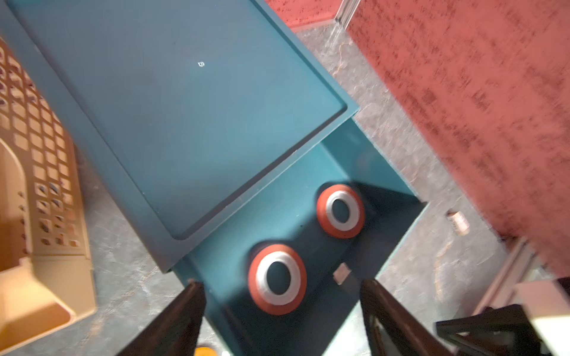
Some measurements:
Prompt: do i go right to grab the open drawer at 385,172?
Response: yes

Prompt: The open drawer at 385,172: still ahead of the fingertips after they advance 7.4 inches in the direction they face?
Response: no

